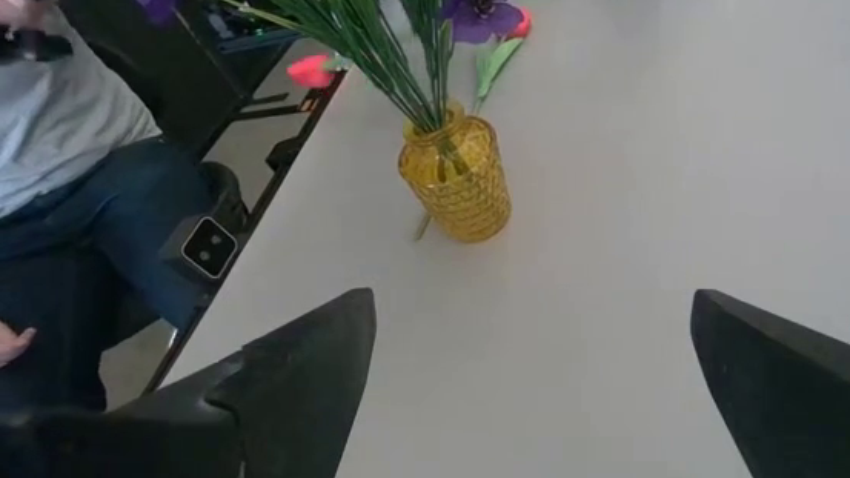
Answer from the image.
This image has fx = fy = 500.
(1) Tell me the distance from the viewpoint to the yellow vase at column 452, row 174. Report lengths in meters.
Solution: 0.337 meters.
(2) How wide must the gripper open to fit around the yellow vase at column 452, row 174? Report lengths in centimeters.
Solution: 6.5 centimeters.
